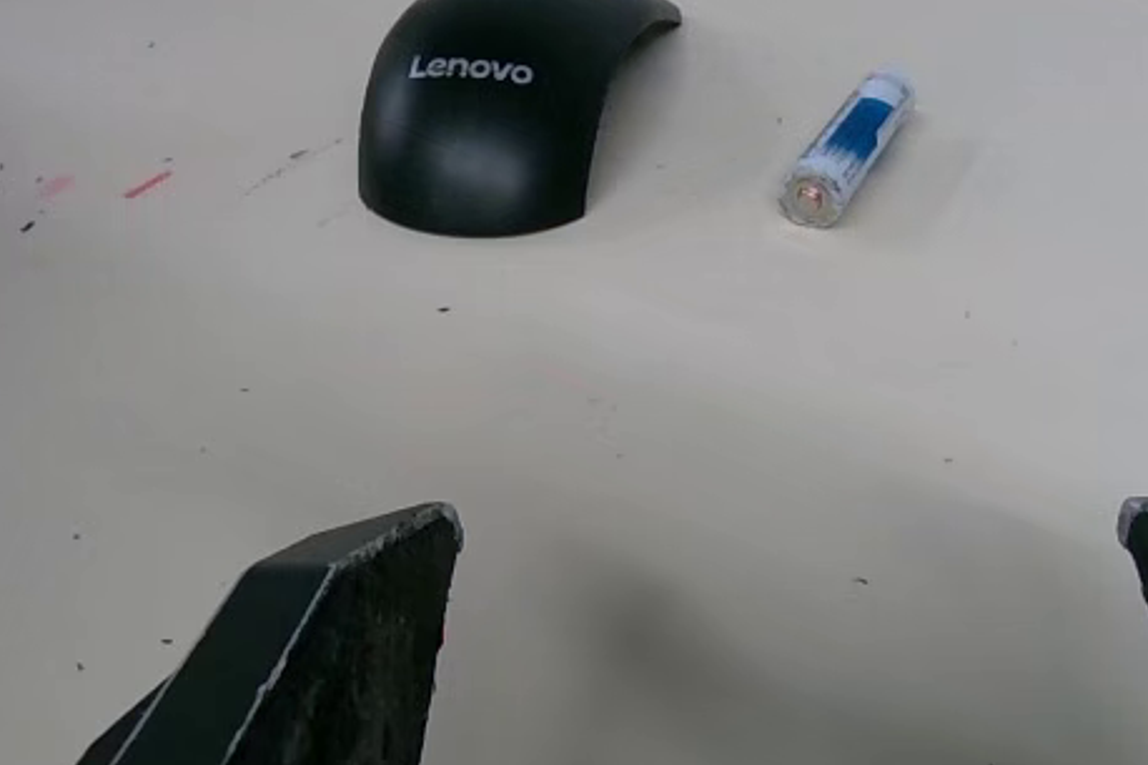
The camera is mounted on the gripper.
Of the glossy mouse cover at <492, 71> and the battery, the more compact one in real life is the battery.
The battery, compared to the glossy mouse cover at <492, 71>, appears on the right side in the image.
